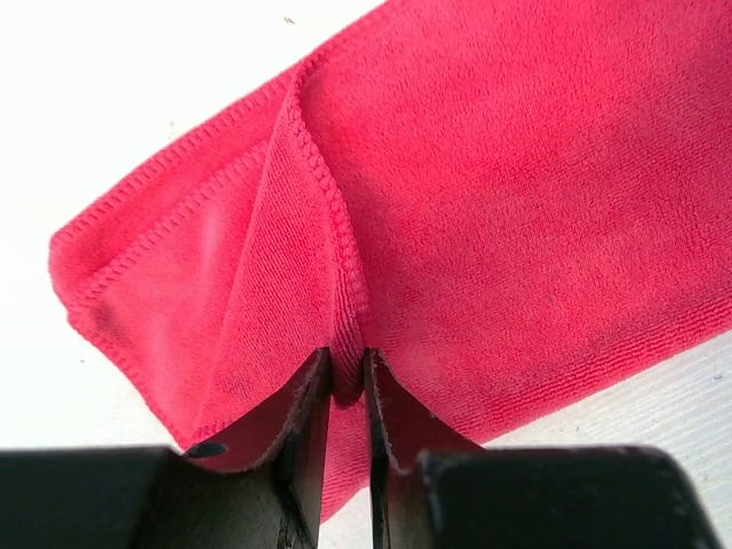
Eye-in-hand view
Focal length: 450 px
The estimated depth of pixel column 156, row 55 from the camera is 0.162 meters.
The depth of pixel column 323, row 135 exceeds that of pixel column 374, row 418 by 0.063 meters.
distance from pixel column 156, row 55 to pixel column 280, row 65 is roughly 0.048 meters
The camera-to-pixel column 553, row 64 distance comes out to 0.137 meters.
